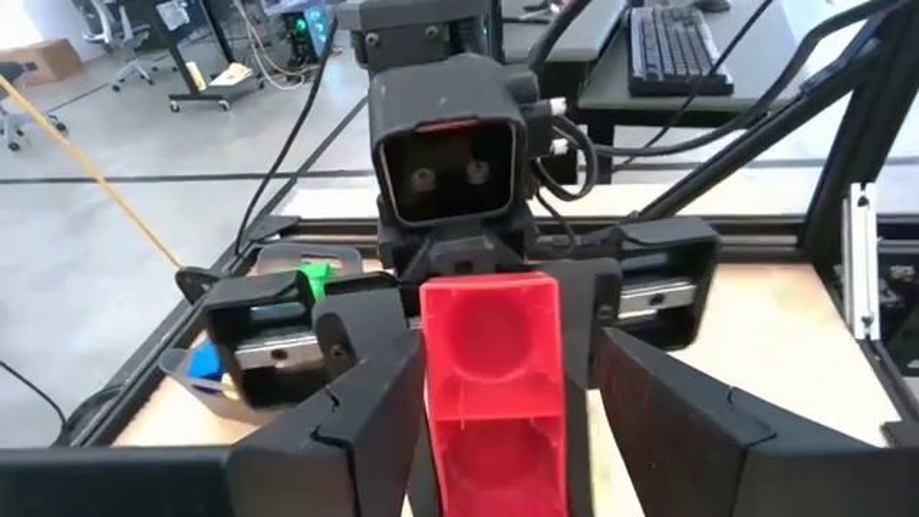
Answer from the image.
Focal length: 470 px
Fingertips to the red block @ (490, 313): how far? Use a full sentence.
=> Right now, the red block @ (490, 313) is 0.009 m from the gripper tips.
